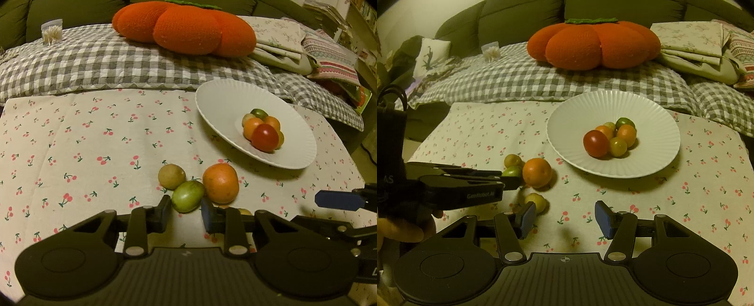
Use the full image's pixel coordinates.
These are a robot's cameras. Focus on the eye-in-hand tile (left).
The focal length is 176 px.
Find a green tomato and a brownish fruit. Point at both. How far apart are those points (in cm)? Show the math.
Green tomato: pixel (187, 196), depth ~ 15.9 cm
Brownish fruit: pixel (171, 176), depth ~ 17.1 cm
Difference across the image ~ 2.3 cm
Depth difference = 17.1 - 15.9 = 1.2 cm
Straight-line distance = sqrt(difference across the image**2 + depth difference**2) = sqrt(2.3**2 + 1.2**2) = 2.6 cm
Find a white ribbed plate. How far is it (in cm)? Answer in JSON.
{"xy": [216, 106], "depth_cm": 26.5}
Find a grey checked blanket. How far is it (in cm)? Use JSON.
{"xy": [94, 63], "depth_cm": 25.9}
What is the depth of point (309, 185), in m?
0.221
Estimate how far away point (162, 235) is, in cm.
15.0
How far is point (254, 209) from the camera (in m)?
0.184
